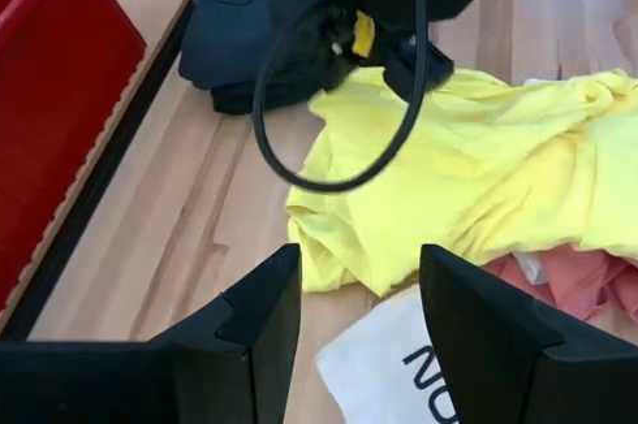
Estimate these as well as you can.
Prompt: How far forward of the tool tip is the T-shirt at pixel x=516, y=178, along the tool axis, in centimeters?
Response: about 27.0 centimeters

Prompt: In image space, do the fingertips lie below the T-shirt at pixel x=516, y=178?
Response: yes

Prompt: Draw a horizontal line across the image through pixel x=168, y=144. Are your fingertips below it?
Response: yes

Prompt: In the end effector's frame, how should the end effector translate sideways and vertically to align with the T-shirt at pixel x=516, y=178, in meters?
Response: right by 0.177 meters, down by 0.062 meters

